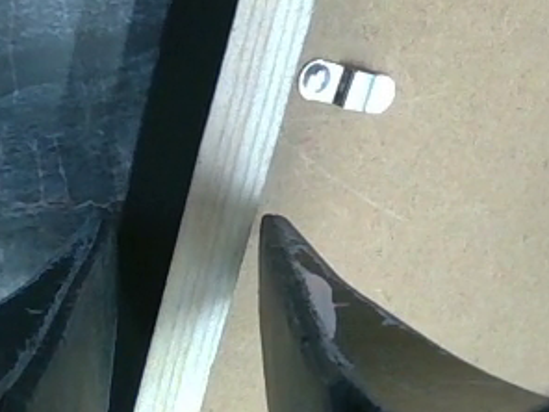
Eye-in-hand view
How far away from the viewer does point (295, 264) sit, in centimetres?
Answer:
Point (295, 264) sits about 11.6cm away.
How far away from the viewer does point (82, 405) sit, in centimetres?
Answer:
Point (82, 405) sits about 10.1cm away.
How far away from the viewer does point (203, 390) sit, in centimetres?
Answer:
Point (203, 390) sits about 15.6cm away.
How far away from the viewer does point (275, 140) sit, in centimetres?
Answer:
Point (275, 140) sits about 15.2cm away.
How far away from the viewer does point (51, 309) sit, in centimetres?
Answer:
Point (51, 309) sits about 9.8cm away.
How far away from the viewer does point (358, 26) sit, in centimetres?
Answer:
Point (358, 26) sits about 15.1cm away.
